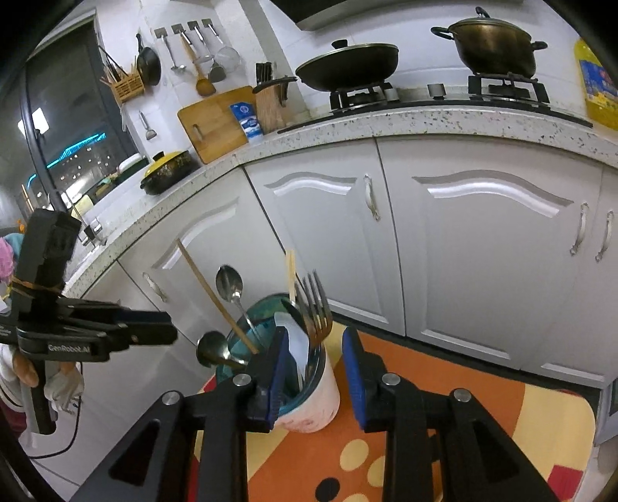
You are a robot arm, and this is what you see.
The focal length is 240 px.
Question: The spot at pixel (211, 81) or the spot at pixel (333, 72): which one is nearer the camera?
Answer: the spot at pixel (333, 72)

Question: How far back from the lens is the spot at pixel (322, 88) in centimetres? Roughly is fine. Spell it out.
Answer: fifty-five centimetres

Question: Guess how far the spot at pixel (352, 373) is from the lens. I need it in centimetres. Roughly is fine. Spell it out.
Answer: nine centimetres

Question: Estimate the distance that separates the spot at pixel (322, 88) and the spot at pixel (462, 313). I need it in centimetres. Roughly is fine. Spell it out.
Answer: seventy-six centimetres

Question: Measure how far the spot at pixel (211, 81) and the spot at pixel (333, 72) are from each other. I need it in centimetres. Roughly is fine. Spell it out.
Answer: sixty-five centimetres

Question: Is the spot at pixel (462, 313) less than 100 centimetres from the camera? Return a boolean.
Answer: true

Question: How far away does the spot at pixel (411, 163) sit from the point where this was shot in centimetres? Roughly is fine. Spell it out.
Answer: thirty-eight centimetres

